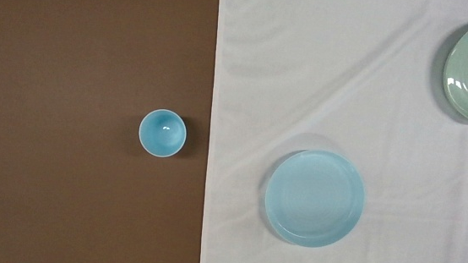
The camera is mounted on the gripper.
Measured from the camera, the blue plate at x=314, y=195 is 61.8 centimeters away.
In reality, the blue plate at x=314, y=195 is 18.7 centimeters wide.
The z-distance from the camera to the blue cup at x=162, y=130 is 60.8 centimeters.
The real width of the blue cup at x=162, y=130 is roughly 8.6 centimeters.
